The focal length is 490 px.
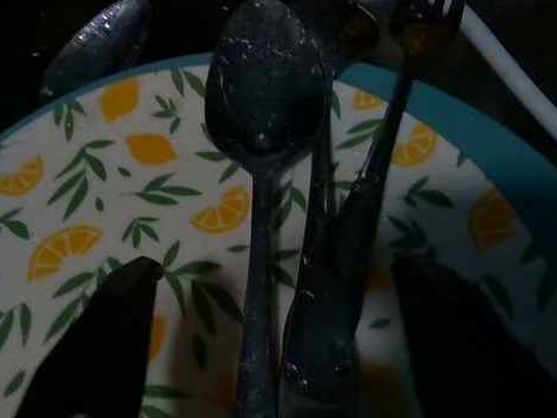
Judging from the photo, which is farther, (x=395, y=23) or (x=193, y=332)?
(x=395, y=23)

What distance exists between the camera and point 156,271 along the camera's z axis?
106 mm

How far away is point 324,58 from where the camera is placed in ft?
0.578

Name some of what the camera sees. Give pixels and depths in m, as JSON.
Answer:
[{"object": "dark steel fork", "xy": [400, 101], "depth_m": 0.162}, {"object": "steel spoon", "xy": [259, 162], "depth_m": 0.154}]

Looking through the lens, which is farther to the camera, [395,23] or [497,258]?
[395,23]

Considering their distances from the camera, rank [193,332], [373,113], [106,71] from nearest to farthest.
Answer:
1. [193,332]
2. [373,113]
3. [106,71]

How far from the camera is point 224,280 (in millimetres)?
137

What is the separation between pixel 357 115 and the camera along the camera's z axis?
16.4 centimetres

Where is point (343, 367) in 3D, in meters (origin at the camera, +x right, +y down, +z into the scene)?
(0.015, 0.038, 0.118)

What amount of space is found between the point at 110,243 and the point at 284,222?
0.054m

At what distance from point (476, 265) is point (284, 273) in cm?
5.2

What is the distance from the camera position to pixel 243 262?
14.0 centimetres

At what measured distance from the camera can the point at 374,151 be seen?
15.4cm

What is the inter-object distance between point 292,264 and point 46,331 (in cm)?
7.3

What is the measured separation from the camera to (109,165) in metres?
0.164

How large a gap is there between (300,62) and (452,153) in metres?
0.058

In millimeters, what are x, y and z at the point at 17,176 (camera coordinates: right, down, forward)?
(-90, -11, 160)

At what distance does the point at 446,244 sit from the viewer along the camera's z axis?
13.9 centimetres
